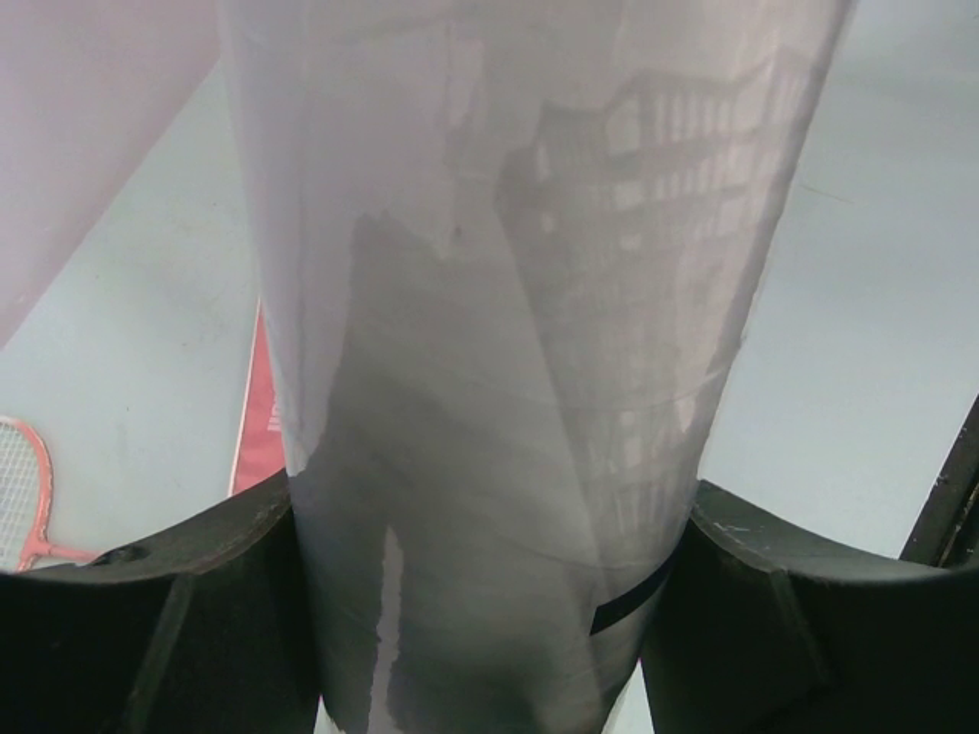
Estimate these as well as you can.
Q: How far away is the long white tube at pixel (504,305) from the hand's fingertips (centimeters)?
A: Roughly 10 cm.
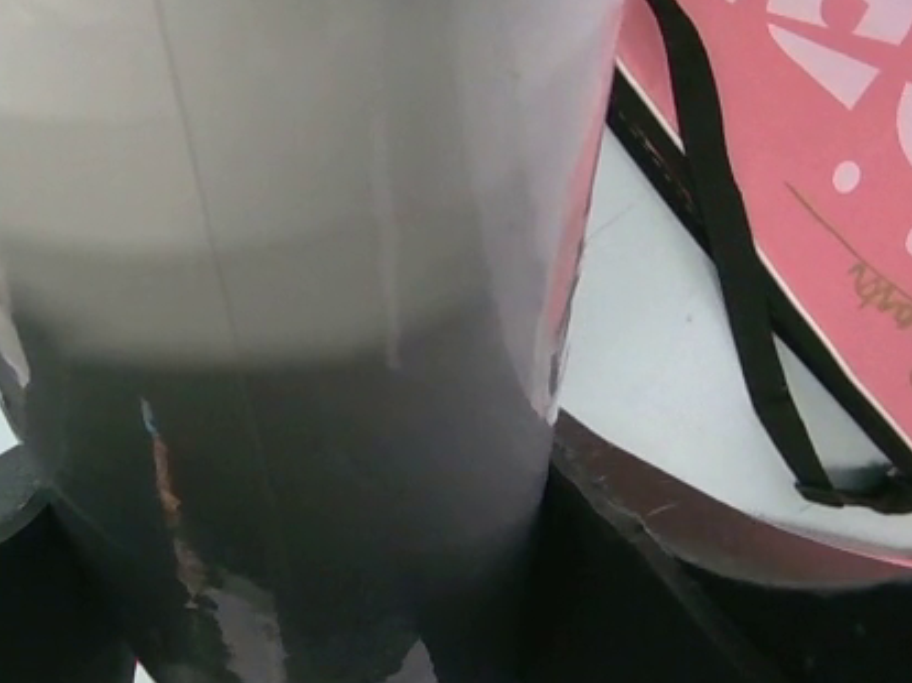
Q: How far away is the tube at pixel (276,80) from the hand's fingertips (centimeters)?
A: Roughly 10 cm.
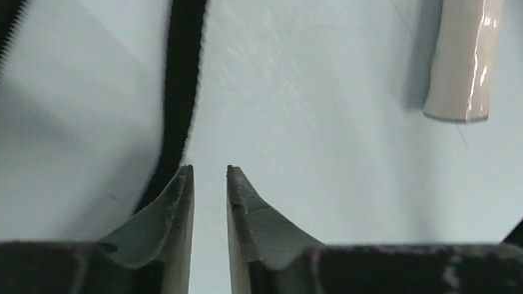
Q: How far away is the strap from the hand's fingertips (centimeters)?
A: Roughly 5 cm.
